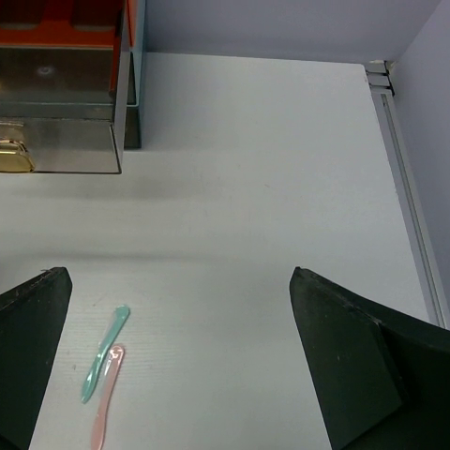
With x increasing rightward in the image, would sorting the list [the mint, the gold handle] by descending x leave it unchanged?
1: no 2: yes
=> 2: yes
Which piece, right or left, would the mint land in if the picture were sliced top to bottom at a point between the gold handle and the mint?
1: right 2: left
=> 1: right
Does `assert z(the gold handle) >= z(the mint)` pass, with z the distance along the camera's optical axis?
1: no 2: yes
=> 1: no
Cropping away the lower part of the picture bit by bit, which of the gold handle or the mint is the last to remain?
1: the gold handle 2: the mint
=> 1: the gold handle
